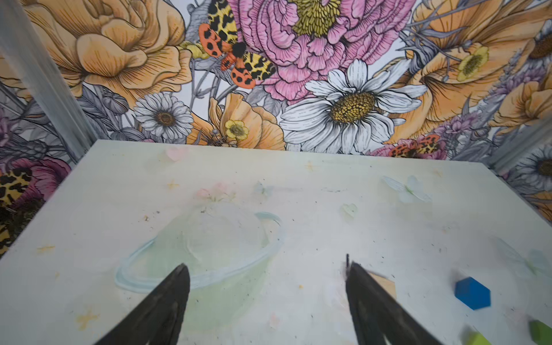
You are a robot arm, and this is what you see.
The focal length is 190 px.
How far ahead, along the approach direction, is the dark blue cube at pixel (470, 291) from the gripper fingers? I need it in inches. Approximately 5.1 inches.
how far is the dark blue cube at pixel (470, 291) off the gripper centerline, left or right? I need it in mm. About 330 millimeters to the right, I think.
